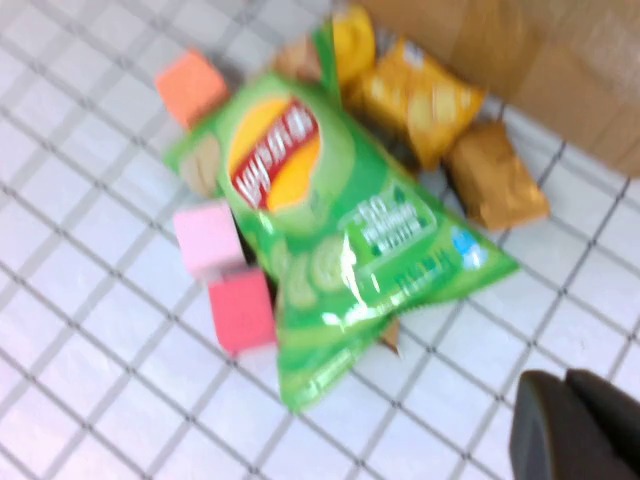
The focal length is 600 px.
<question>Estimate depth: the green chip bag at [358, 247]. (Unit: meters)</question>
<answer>Roughly 0.326 m.</answer>
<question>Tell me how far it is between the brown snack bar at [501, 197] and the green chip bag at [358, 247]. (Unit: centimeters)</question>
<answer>Roughly 12.9 cm.</answer>
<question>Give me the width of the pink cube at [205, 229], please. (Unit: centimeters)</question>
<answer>About 3.6 cm, judging by the image.</answer>
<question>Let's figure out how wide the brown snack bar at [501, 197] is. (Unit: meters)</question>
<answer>My estimate is 0.047 m.</answer>
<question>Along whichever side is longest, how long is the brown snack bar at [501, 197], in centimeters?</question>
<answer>Looks like 7.3 cm.</answer>
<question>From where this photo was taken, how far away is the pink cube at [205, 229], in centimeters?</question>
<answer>Somewhere near 38.2 cm.</answer>
